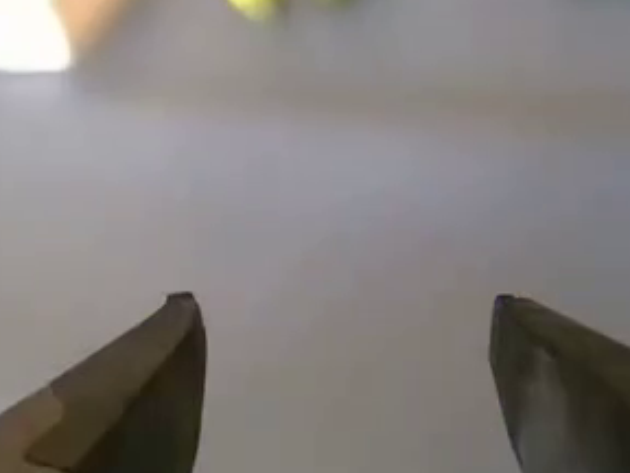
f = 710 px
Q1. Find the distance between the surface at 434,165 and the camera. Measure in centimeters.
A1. 49.2 cm

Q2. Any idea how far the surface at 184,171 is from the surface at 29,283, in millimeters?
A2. 139 mm

